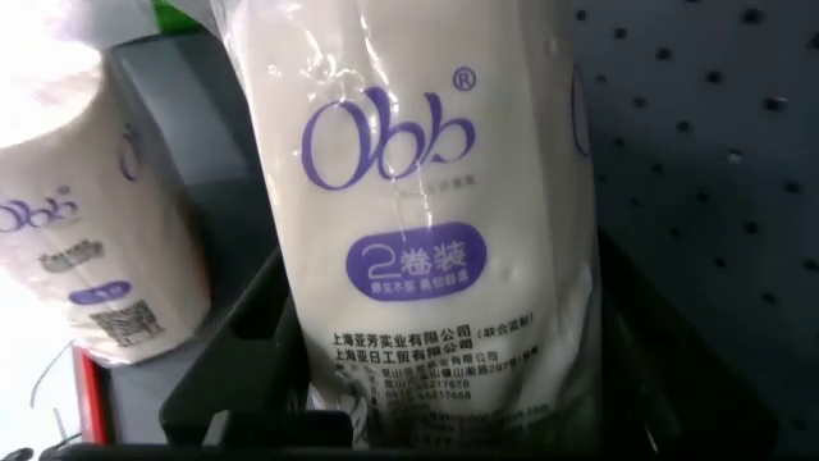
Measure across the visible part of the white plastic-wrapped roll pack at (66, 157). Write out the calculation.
Physical size ≈ 17.4 cm
Edges: (29, 37), (131, 362)
Size in the image = √((131 − 29)² + (362 − 37)²) = 341 px
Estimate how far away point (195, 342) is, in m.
0.264
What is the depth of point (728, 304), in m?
0.217
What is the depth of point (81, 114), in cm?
16.2
